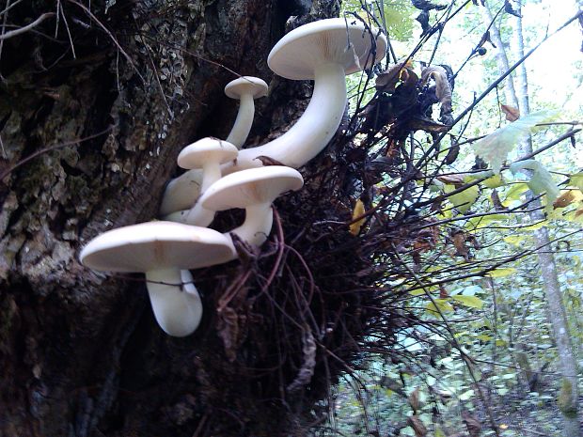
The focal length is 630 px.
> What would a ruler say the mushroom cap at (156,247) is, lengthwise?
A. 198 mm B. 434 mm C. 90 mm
C.
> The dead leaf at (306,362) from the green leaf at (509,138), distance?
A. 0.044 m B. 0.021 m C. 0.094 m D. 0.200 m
D.
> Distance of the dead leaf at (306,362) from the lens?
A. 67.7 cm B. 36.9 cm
B.
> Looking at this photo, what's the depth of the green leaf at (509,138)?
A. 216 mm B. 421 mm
B.
